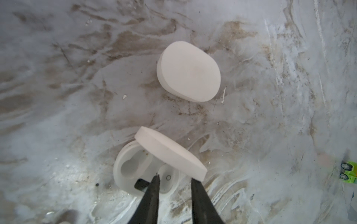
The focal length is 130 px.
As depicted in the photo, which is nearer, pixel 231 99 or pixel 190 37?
pixel 190 37

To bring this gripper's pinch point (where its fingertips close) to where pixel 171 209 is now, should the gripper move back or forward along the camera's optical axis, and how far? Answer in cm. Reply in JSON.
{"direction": "forward", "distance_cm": 3.9}

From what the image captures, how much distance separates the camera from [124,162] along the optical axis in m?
0.097

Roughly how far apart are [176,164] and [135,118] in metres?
0.060

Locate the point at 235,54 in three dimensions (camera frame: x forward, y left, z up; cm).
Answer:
(15.4, -7.4, 6.4)

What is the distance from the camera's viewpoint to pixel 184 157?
77 millimetres

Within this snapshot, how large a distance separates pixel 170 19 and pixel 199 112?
0.093 m

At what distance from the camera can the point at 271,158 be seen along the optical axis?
19.1cm

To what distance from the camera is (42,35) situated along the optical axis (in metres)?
0.089

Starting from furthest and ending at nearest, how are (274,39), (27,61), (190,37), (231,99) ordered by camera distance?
(274,39) → (231,99) → (190,37) → (27,61)

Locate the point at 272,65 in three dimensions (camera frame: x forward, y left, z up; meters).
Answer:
(0.181, -0.141, 0.060)

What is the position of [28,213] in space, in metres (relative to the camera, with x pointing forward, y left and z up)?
(0.091, 0.107, -0.070)

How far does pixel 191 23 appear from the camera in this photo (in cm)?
13.1

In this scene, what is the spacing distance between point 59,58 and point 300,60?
316 mm

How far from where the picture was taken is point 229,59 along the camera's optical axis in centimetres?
15.2

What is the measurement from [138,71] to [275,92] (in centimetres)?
19.6

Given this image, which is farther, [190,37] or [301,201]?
[301,201]

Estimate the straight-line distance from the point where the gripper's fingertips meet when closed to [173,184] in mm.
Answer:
20

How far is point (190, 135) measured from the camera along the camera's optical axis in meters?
0.137

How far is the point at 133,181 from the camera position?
10.0 cm

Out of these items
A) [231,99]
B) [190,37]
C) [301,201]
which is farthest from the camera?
[301,201]

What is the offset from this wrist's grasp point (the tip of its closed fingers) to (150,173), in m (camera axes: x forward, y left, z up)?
(0.010, 0.020, 0.002)

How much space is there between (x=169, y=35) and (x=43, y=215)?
6.81 inches

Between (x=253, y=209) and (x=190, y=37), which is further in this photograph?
(x=253, y=209)

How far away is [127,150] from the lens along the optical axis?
0.097 m

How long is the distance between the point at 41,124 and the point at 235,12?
0.711 feet

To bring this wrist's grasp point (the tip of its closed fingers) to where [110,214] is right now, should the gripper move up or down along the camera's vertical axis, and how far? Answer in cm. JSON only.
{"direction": "down", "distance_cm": 3.7}
